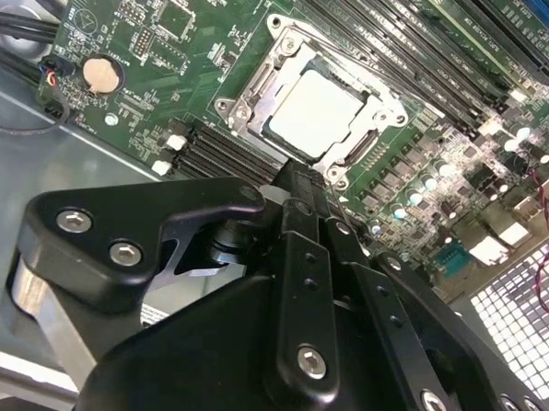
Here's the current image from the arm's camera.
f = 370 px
As the crow flies, the socket at column 255, row 92 to pixel column 223, row 2 is 0.05 metres.
Comparing pixel column 343, row 246 with pixel column 223, row 2, the object at greater depth is pixel column 223, row 2.
Comparing pixel column 458, row 213 with the green board at column 139, row 47, the nearer to the camera is the green board at column 139, row 47.
In this image, the depth of the socket at column 255, row 92 is roughly 0.21 metres.
